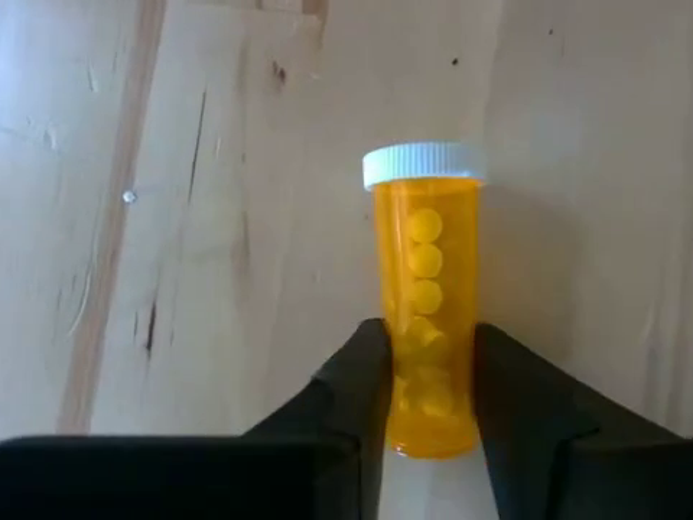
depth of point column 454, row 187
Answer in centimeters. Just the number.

9.4

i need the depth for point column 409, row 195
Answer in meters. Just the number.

0.094

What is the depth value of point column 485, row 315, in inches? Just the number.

4.2

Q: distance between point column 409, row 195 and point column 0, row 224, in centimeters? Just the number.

10.5

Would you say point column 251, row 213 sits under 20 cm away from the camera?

yep

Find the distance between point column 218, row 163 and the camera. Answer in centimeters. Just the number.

11.8

